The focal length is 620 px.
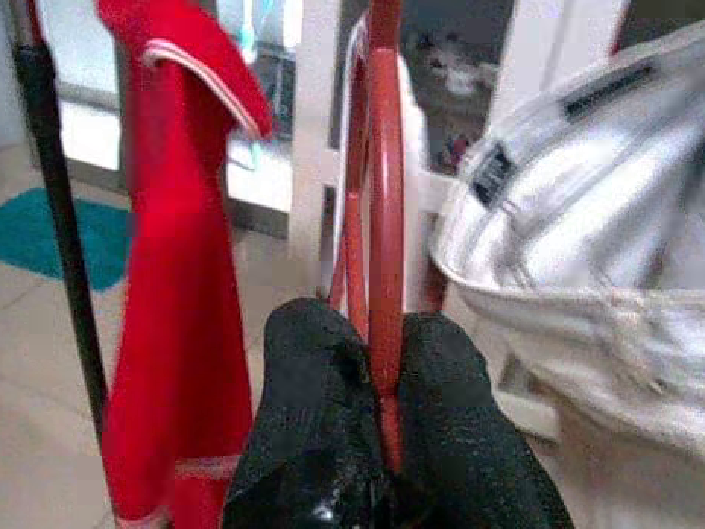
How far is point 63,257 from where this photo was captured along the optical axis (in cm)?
55.6

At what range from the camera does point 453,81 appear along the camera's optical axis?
0.893 metres

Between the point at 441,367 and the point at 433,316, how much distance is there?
14 mm

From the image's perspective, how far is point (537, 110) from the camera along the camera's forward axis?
0.356 metres

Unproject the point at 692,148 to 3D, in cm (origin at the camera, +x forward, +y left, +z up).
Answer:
(37.5, -20.2, 6.9)

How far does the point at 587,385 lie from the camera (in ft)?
0.942

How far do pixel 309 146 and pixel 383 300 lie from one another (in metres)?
0.871

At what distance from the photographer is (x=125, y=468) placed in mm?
312

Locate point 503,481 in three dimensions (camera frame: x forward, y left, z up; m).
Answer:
(0.061, -0.015, -0.022)

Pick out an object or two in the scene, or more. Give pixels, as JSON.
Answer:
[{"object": "red hanger", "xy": [380, 212]}]

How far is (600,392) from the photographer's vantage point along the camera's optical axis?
281 millimetres

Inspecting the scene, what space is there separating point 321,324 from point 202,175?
0.238 metres

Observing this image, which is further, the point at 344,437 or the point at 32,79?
the point at 32,79

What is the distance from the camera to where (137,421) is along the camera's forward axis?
307mm

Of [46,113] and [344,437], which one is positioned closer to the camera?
[344,437]

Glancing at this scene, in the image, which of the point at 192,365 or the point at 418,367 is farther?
the point at 192,365

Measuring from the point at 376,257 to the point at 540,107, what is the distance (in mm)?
307

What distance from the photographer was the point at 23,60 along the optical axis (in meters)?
0.457
